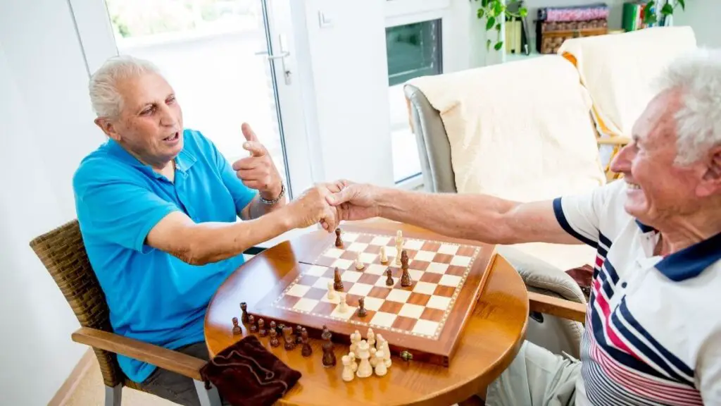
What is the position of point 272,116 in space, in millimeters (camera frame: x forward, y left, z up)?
(3141, 538, 525)

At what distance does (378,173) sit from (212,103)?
1.91 metres

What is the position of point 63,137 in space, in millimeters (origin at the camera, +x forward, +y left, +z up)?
(2256, 1298, 288)

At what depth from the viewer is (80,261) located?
1531 mm

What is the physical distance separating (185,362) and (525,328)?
82 centimetres

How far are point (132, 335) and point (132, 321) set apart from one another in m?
0.05

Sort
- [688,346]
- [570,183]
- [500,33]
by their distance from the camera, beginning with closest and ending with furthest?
[688,346] < [570,183] < [500,33]

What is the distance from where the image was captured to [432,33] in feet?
12.4

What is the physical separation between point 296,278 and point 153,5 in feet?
7.11

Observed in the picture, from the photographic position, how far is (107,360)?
1532mm

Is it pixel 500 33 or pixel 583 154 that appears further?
pixel 500 33

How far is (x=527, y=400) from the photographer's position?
1.35 m

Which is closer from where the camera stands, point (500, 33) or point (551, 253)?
point (551, 253)

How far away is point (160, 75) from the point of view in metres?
1.51

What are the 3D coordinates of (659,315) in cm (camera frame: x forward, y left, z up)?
(95, -55, -21)

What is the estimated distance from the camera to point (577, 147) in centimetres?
253

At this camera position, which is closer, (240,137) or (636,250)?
(636,250)

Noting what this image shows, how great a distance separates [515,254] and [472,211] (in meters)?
0.19

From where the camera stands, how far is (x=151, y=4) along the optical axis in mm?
2855

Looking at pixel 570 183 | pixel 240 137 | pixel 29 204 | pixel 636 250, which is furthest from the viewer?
pixel 240 137

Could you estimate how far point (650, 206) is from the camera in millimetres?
1021

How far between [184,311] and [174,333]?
7cm

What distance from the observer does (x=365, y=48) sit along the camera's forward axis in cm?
309
